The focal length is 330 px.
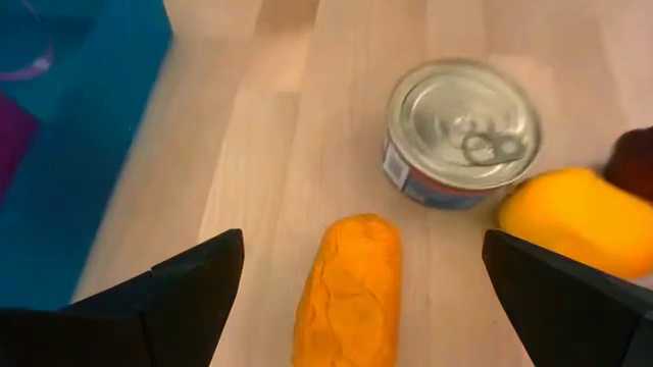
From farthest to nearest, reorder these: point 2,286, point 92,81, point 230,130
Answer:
point 230,130 > point 92,81 > point 2,286

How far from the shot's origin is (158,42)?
0.249m

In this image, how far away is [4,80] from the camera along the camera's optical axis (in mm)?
245

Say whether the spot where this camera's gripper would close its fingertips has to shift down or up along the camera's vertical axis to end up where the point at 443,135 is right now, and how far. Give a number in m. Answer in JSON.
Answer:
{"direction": "up", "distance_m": 0.048}

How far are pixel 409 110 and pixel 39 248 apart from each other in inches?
8.24

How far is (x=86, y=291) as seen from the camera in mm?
189

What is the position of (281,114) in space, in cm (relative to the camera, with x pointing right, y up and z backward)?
(-3.5, 5.2, -24.0)

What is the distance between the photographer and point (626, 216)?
164 mm

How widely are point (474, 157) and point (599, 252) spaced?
0.247 ft

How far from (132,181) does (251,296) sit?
111 millimetres

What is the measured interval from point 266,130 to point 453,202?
0.133m

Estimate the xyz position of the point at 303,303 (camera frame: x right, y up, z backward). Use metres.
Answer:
(-0.012, -0.054, -0.151)

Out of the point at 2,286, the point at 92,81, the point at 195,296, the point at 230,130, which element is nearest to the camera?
the point at 195,296

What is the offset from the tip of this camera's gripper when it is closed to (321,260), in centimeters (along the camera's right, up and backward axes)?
(-1.4, -1.6, -4.6)

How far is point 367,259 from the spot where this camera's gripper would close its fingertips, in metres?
0.045

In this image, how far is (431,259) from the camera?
0.201m

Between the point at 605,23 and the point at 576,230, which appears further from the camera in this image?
the point at 605,23

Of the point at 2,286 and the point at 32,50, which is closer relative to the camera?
the point at 2,286

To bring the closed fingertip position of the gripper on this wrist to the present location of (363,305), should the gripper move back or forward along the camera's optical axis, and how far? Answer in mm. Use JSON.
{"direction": "forward", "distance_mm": 33}

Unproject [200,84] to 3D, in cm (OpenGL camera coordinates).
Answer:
(-9.8, 7.8, -24.9)

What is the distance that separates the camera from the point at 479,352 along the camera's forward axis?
0.181 m

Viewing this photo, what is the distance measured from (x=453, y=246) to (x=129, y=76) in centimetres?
24.0

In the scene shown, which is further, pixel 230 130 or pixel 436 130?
pixel 230 130

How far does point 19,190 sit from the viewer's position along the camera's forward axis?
0.149 m

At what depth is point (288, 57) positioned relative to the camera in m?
0.261

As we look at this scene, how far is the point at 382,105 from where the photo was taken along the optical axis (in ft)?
0.802

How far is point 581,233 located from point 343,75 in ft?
0.600
